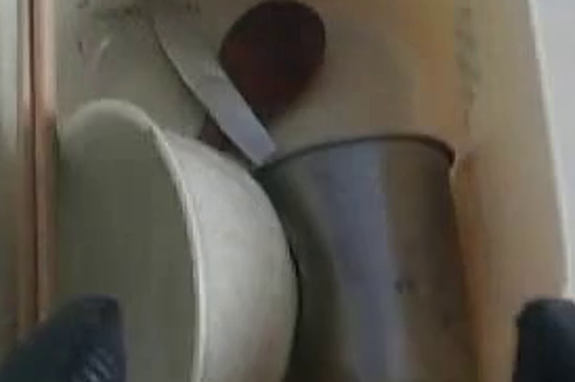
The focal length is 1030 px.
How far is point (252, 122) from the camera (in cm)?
41.5
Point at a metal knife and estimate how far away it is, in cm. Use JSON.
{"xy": [208, 95], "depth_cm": 42.2}
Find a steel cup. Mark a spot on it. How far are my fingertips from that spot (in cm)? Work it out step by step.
Where the fingertips would meet: at (327, 375), depth: about 12.0 cm
Steel cup: at (378, 261), depth: about 31.9 cm
Ahead = object depth - fingertip depth = 31.9 - 12.0 = 19.9 cm
Right of the fingertips: about 1.8 cm
Down from the fingertips: about 2.1 cm
Straight-line distance = sqrt(ahead^2 + right^2 + down^2) = sqrt(19.9^2 + 1.8^2 + 2.1^2) = 20.1 cm
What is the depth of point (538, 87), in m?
0.257
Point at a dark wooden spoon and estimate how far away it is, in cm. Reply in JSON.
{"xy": [273, 53], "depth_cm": 41.2}
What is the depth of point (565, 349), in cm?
10.2
